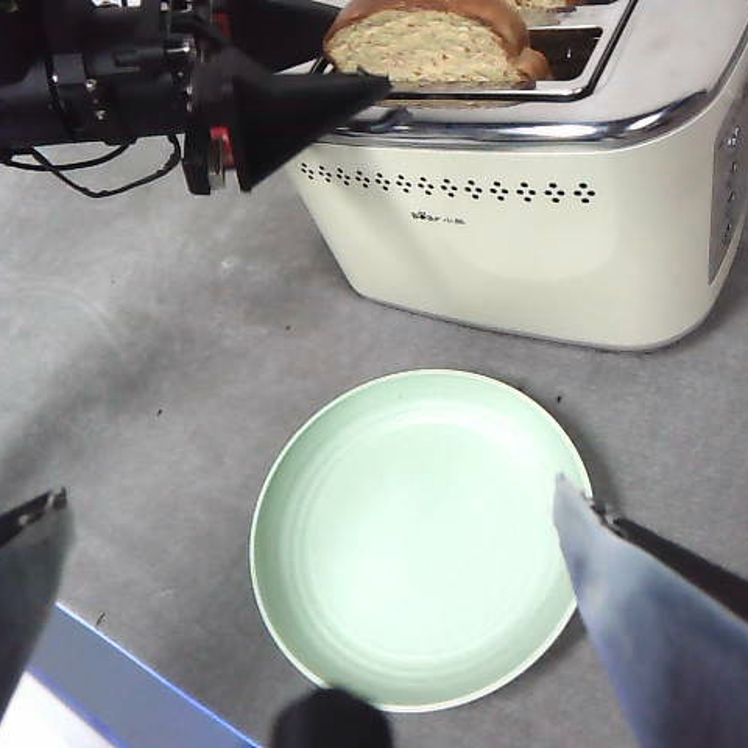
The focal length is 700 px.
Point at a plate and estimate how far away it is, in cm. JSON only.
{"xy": [418, 530], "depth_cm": 42.1}
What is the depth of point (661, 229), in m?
0.334
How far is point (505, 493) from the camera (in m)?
0.414
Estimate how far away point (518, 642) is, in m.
0.362
